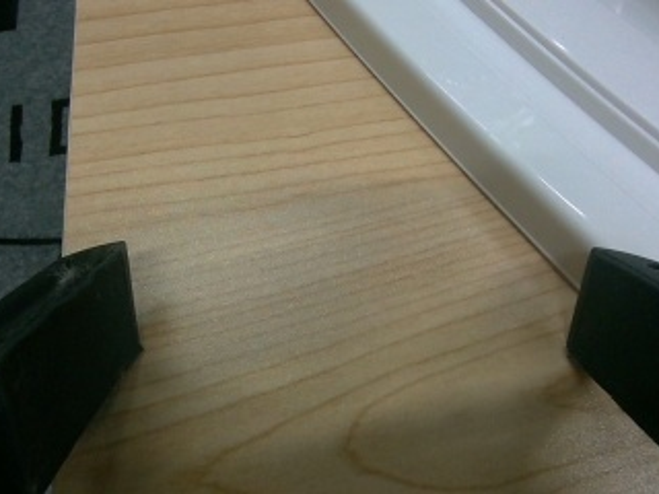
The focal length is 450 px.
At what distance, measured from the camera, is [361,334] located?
0.330 ft

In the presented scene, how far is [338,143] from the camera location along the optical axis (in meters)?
0.122

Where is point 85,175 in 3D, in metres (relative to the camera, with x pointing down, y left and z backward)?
(-0.019, 0.064, -0.114)

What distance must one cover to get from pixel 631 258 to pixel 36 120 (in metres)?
1.122

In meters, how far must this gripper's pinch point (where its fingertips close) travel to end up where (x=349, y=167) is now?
0.029

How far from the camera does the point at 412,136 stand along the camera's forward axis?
0.407 feet

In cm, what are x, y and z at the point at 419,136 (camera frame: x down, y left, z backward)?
(-3.0, -2.5, -12.4)

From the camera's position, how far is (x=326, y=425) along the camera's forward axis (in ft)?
0.303

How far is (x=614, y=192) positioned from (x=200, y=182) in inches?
4.02

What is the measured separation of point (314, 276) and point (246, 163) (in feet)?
0.120

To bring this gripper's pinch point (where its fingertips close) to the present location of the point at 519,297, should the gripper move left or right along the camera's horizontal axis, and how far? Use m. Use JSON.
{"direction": "right", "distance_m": 0.039}

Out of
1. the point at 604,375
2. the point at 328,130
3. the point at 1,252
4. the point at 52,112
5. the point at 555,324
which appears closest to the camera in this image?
the point at 604,375

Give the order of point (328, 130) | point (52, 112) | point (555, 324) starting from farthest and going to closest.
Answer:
point (52, 112), point (328, 130), point (555, 324)

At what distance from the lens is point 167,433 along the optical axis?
0.295ft

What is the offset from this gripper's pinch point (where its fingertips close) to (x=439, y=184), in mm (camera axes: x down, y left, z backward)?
(-24, -24, -4)

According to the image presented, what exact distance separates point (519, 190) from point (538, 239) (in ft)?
0.042

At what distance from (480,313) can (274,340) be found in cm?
4.7

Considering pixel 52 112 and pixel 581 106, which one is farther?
pixel 52 112

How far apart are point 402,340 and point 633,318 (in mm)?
44

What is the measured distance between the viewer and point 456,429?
93 millimetres

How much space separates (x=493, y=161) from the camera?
11.3 centimetres

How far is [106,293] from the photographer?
73 millimetres

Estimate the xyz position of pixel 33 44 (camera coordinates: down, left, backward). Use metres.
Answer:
(-0.478, 0.696, -1.017)

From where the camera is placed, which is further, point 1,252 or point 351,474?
point 1,252

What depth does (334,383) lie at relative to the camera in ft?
0.314

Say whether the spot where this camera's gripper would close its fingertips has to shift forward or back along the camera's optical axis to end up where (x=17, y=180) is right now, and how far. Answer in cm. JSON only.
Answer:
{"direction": "forward", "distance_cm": 75.4}

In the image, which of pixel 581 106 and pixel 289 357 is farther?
pixel 581 106
